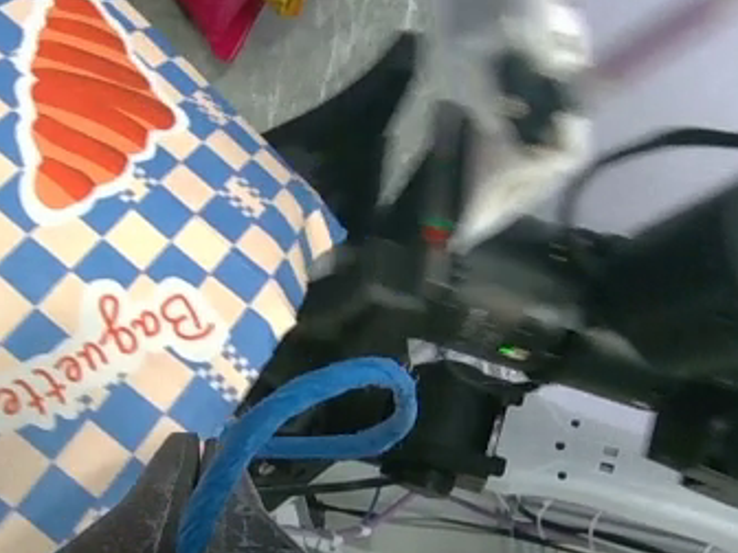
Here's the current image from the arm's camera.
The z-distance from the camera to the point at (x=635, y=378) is 32.6 cm.
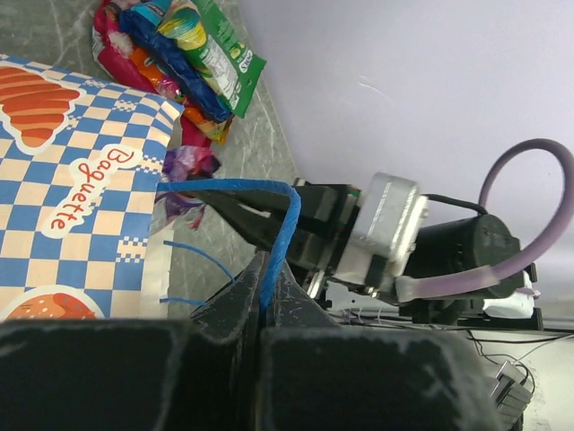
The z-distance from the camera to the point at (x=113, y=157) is 19.1 cm.
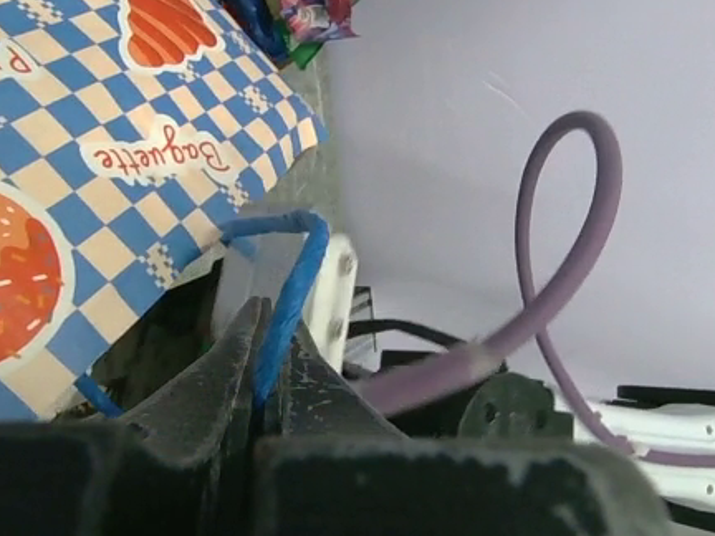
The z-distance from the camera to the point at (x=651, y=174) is 73.0 cm.
